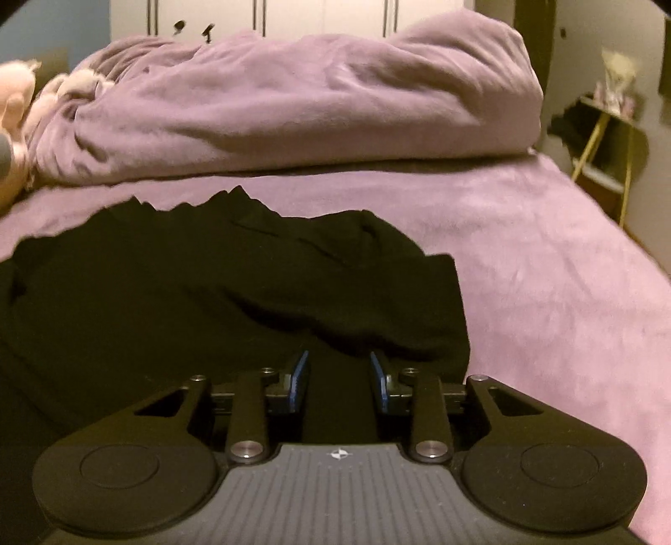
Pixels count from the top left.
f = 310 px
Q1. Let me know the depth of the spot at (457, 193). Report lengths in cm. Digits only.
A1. 28.7

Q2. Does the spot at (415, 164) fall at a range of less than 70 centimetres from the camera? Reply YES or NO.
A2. YES

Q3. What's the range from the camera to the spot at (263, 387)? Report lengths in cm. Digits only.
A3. 8.8

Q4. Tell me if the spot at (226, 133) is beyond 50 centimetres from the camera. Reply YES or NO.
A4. NO

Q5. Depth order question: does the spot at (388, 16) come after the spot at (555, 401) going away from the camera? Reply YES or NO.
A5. YES

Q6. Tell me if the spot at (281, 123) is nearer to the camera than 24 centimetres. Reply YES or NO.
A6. NO

